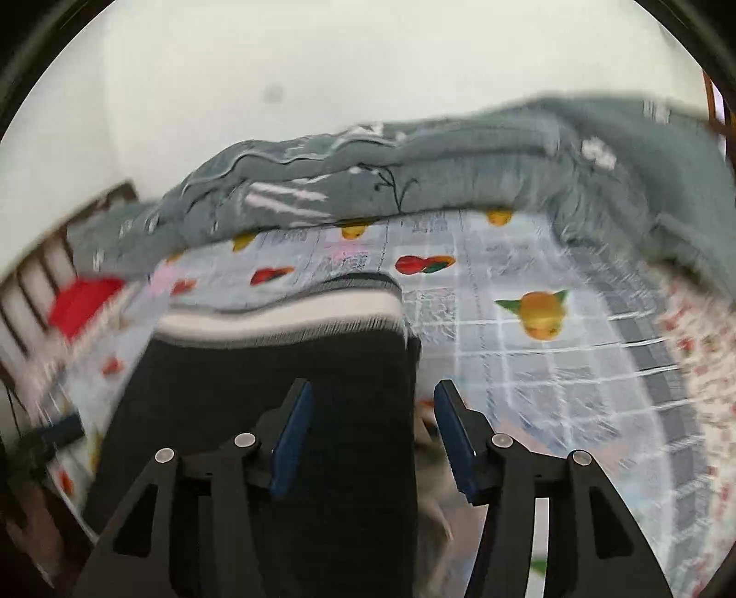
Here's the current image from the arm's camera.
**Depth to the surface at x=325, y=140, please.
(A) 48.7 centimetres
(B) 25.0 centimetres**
(A)

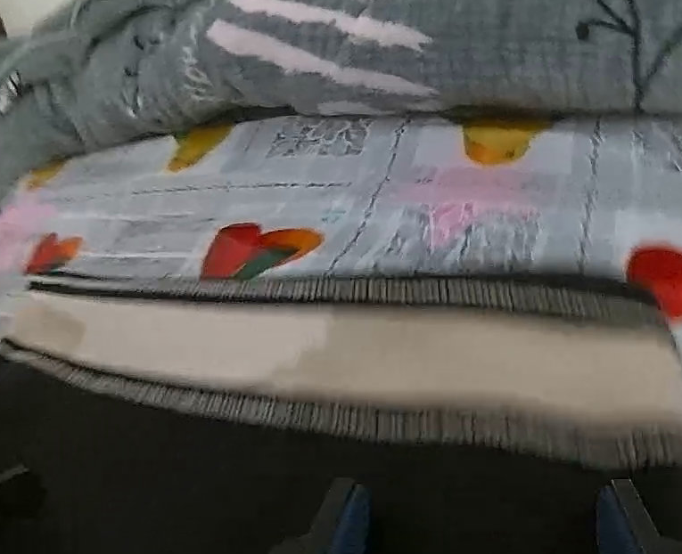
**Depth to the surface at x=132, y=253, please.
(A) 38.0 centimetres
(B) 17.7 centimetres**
(A)

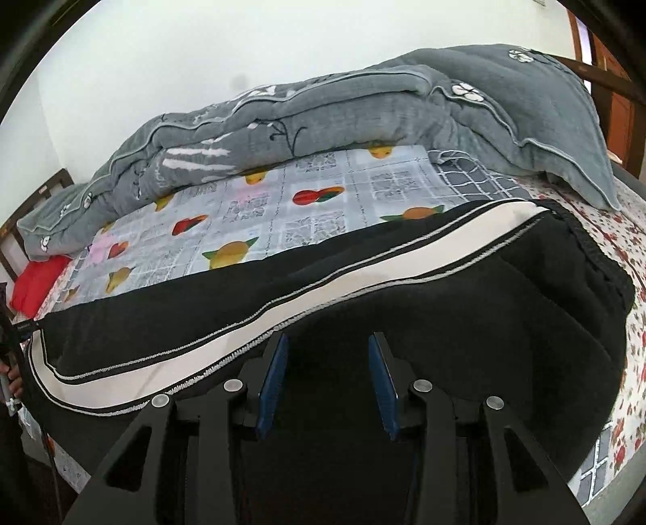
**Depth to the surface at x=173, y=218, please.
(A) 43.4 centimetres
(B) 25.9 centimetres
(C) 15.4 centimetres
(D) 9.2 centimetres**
(A)

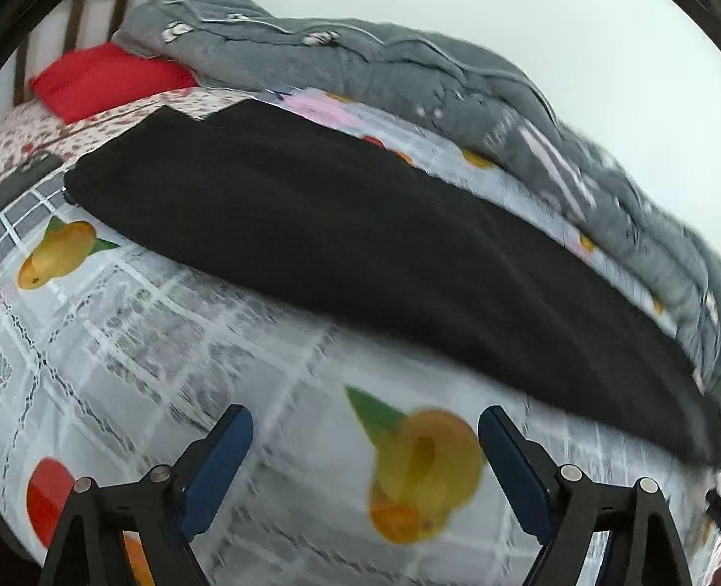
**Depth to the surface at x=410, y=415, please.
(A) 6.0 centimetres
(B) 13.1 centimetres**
(B)

